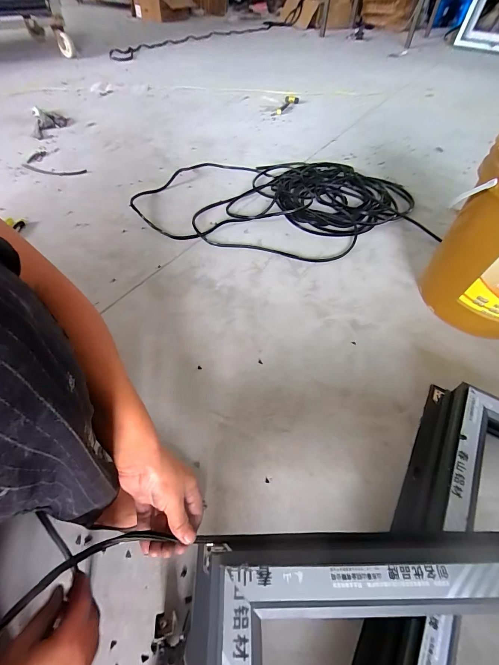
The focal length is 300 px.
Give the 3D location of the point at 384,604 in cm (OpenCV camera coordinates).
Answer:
(12.9, 26.0, 28.6)

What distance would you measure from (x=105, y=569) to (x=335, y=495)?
35.3 centimetres

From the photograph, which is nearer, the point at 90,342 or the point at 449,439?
the point at 90,342

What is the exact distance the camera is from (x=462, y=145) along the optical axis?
134.3cm

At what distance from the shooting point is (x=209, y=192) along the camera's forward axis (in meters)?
1.105

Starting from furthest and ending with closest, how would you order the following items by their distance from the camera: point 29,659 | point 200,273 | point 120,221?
1. point 120,221
2. point 200,273
3. point 29,659

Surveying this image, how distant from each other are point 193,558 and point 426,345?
61.2 cm

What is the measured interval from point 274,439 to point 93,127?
5.276ft

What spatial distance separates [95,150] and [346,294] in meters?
1.257

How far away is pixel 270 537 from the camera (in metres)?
0.373

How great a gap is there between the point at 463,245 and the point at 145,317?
0.722 m

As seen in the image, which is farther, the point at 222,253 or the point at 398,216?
the point at 398,216

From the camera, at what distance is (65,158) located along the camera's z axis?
3.989 ft

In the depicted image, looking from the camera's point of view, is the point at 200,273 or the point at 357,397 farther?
the point at 200,273

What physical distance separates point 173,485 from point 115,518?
14.1cm

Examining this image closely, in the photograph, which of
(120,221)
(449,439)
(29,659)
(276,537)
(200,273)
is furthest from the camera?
(120,221)

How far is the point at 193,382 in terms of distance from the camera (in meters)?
0.601

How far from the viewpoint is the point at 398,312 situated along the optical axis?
728mm

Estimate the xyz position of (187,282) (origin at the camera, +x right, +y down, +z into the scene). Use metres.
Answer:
(-0.159, -0.129, 0.771)

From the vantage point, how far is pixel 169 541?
0.355m

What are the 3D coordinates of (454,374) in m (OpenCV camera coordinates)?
(0.435, 0.088, 0.634)

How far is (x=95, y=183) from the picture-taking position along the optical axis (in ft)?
3.562

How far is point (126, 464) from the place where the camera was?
0.331m
